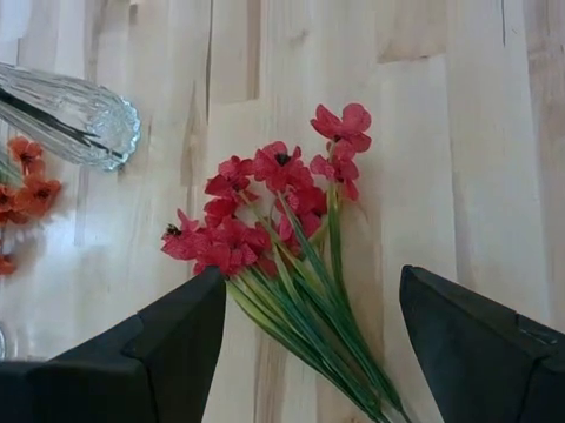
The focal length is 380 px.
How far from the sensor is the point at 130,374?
0.172ft

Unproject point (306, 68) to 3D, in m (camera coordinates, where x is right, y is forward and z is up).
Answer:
(0.018, 0.280, 0.105)

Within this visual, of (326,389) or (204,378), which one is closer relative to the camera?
(204,378)

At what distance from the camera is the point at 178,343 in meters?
0.07

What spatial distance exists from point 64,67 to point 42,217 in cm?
14.8

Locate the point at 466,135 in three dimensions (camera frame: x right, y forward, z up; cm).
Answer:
(11.4, 23.7, 4.7)

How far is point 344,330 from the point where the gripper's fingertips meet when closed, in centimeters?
13.9

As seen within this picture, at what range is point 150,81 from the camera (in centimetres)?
32.8

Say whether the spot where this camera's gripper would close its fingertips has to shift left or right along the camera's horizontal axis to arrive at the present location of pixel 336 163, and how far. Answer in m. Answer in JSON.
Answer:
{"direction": "right", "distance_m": 0.022}

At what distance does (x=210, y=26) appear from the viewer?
1.035 feet

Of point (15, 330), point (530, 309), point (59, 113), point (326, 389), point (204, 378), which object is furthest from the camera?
point (15, 330)

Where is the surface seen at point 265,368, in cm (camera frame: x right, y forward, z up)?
(-1.2, 25.9, -10.7)

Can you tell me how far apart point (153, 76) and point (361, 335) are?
268mm

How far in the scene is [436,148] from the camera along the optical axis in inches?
9.53

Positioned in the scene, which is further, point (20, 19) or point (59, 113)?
point (20, 19)

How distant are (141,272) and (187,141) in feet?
0.36

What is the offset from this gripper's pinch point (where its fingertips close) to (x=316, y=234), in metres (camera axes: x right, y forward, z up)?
(0.012, 0.138, 0.005)

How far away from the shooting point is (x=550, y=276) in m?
0.21

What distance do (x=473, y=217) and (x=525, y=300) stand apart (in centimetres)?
5.4

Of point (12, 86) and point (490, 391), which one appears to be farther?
point (12, 86)

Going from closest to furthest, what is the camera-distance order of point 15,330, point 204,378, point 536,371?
point 536,371 < point 204,378 < point 15,330

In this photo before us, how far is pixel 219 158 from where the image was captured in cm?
29.4

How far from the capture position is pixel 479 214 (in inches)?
8.99

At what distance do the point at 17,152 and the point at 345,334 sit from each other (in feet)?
1.08

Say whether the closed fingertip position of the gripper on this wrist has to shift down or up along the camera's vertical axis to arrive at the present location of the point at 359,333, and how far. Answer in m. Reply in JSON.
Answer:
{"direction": "down", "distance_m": 0.056}

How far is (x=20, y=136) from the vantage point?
34.8cm

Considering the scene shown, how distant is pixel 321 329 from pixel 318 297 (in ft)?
0.07
